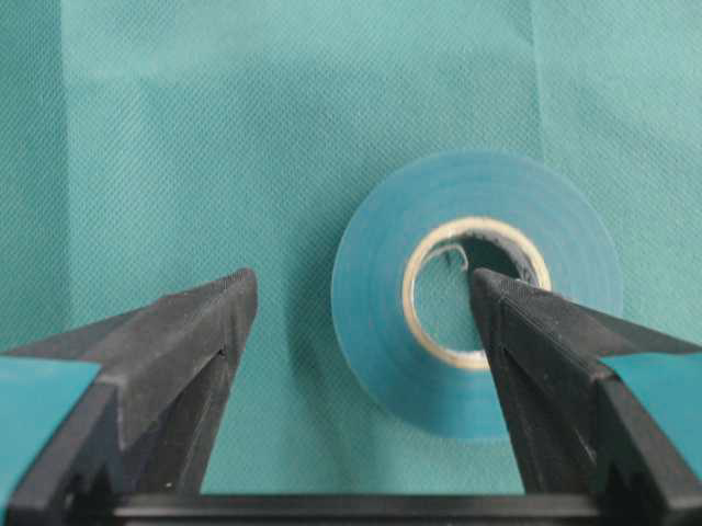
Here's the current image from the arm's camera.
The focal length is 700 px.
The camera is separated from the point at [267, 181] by 7.5 in.
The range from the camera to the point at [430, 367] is 6.7 in.
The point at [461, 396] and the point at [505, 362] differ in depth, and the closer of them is the point at [505, 362].
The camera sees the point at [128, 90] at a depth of 7.6 in.
